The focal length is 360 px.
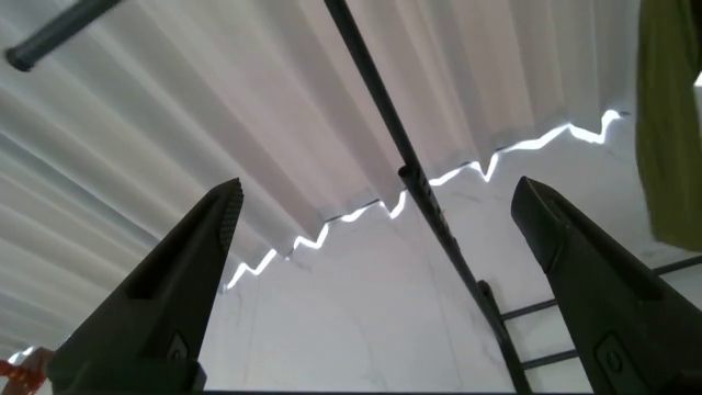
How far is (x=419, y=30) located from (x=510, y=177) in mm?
647

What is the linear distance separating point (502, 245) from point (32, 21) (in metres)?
1.549

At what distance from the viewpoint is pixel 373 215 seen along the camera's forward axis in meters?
1.558

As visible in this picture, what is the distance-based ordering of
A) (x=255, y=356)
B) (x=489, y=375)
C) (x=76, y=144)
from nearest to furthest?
(x=489, y=375) < (x=76, y=144) < (x=255, y=356)

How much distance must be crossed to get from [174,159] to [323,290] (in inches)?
29.09

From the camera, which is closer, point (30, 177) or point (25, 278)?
point (30, 177)

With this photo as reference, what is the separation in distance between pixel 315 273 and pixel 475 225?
671mm

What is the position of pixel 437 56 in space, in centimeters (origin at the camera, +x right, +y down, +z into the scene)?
(28.7, -45.9, 113.9)

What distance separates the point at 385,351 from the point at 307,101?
33.87 inches

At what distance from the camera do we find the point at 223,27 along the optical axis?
1033 millimetres

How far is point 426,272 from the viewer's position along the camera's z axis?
1261 millimetres

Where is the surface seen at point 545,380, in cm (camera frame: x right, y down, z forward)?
(50.8, 46.5, 90.5)

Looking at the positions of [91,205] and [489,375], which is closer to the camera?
[489,375]

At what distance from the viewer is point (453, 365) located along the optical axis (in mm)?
1026

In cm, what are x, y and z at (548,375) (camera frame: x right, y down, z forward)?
(51.8, 45.5, 90.8)

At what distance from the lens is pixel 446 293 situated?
117.3cm

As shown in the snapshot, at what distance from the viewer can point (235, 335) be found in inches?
58.75

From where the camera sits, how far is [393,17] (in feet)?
3.487

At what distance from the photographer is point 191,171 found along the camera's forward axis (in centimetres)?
130.5

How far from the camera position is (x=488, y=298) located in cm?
107.5

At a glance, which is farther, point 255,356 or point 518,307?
point 255,356

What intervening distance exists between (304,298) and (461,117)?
0.922m

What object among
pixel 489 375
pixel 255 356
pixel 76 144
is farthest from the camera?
pixel 255 356
